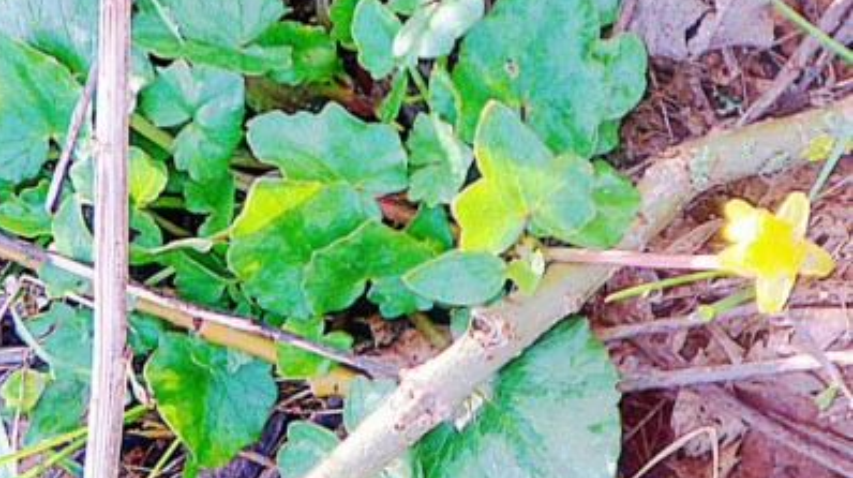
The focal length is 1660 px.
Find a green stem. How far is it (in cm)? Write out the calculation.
Location: (631, 258)
Endpoints: (543, 251), (719, 264)
Size in the image = √((719 − 543)² + (264 − 251)²) = 176 px
Physical size ≈ 3.1 cm
Depth = focal length × physical size / size in the image = 1660 × 3.1 / 176 = 29.2 cm
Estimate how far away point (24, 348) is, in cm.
33.1
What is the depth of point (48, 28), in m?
0.316
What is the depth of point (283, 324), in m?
0.311
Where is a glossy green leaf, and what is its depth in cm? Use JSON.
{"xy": [532, 444], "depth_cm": 30.3}
